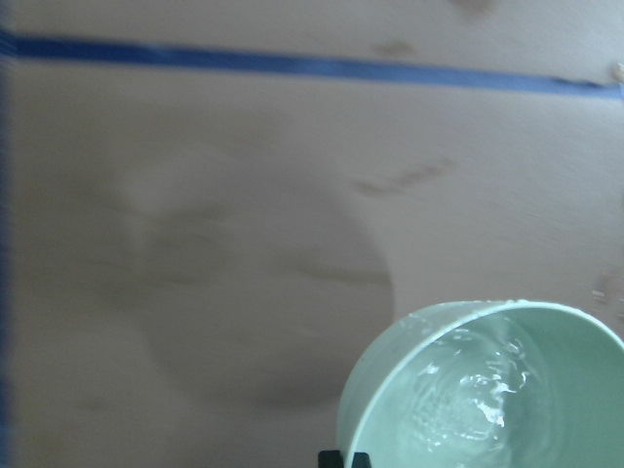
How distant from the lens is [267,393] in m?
0.228

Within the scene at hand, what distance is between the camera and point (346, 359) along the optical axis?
9.52 inches

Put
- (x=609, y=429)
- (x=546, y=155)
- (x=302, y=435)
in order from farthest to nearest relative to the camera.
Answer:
1. (x=546, y=155)
2. (x=302, y=435)
3. (x=609, y=429)

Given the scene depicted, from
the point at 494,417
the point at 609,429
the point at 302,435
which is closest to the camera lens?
the point at 609,429

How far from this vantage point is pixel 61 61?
183 millimetres

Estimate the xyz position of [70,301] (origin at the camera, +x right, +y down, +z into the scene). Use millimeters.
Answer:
(-103, 28, 194)

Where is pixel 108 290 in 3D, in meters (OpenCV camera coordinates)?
(-0.089, 0.023, 0.198)

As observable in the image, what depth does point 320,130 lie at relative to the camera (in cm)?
22.3

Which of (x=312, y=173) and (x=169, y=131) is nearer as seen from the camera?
(x=169, y=131)

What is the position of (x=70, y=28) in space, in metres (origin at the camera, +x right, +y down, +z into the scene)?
(-0.098, -0.084, 0.183)

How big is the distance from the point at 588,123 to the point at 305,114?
18.5 cm

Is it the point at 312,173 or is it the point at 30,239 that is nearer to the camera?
the point at 30,239

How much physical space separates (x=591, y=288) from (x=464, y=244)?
108mm

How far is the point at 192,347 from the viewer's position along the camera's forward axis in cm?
21.3

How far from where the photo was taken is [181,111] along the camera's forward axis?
0.201 metres

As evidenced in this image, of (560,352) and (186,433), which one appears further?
(186,433)

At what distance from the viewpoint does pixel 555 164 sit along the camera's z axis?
0.275 meters

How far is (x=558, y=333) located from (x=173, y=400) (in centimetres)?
17.4

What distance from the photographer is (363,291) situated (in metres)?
0.240

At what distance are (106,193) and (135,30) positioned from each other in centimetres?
7.0

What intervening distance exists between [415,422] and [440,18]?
0.661ft

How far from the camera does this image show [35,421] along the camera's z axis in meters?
0.194

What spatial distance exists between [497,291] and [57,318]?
0.233m
